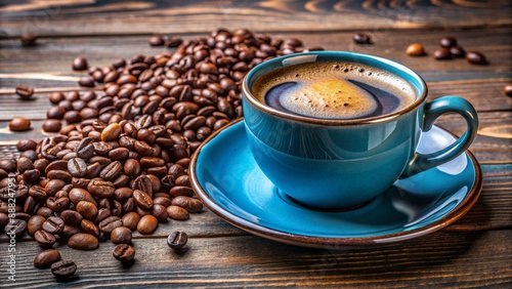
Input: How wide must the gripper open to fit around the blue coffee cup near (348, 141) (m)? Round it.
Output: 0.07 m.
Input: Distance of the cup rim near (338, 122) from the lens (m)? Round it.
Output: 0.39 m.
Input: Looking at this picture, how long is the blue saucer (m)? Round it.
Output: 0.14 m.
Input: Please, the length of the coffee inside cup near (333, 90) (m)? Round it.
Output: 0.08 m.
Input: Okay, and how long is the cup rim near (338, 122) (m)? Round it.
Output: 0.09 m.
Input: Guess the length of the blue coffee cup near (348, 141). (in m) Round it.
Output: 0.11 m.
